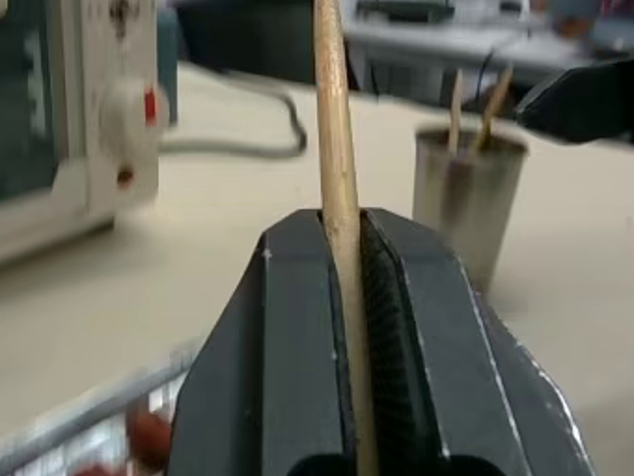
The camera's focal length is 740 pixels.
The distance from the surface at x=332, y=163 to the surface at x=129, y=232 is 36.3 centimeters.
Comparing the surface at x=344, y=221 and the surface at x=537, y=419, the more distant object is the surface at x=344, y=221.
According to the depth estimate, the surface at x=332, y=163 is 10.5 centimeters from the camera.
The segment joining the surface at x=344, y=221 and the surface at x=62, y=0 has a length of 29.4 centimeters.
